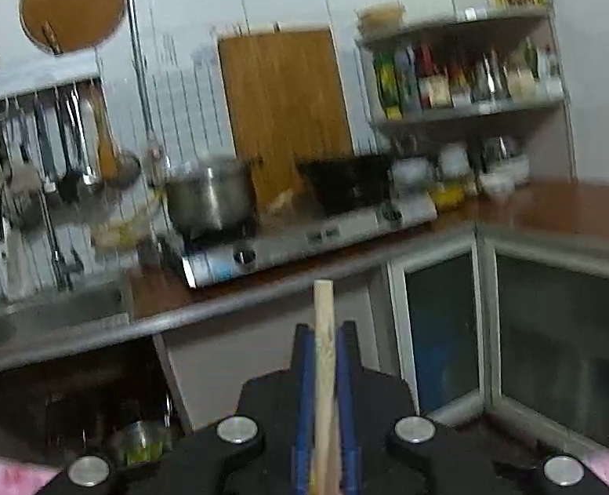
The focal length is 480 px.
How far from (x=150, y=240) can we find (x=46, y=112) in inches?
20.62

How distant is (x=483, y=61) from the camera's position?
4.843 ft

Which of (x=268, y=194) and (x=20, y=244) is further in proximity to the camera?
(x=268, y=194)

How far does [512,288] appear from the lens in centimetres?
125.8

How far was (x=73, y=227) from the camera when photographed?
1.395 m

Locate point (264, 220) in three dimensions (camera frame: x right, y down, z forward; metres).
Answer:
(-0.113, -0.075, 1.363)

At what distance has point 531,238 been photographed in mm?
1111

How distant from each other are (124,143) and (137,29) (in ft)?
1.252

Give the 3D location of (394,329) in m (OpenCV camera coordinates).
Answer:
(0.238, 0.221, 1.258)

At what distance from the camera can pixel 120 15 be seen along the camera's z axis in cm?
134.3

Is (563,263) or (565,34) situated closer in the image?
(563,263)

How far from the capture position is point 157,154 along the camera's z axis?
1.433m

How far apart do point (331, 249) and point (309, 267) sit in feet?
0.325

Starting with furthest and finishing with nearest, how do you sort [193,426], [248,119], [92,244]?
1. [248,119]
2. [92,244]
3. [193,426]

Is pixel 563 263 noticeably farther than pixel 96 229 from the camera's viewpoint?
No

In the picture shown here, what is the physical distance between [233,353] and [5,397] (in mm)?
585

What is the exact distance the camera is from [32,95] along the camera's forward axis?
1.255 metres

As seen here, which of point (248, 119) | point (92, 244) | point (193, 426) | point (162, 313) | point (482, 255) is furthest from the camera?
point (248, 119)

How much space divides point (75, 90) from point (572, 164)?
1697 millimetres

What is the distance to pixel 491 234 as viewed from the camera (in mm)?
1246

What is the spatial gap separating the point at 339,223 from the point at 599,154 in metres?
0.981

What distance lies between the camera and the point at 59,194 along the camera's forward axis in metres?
1.288

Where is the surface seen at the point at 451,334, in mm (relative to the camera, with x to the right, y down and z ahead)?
(429, 259, 1357)
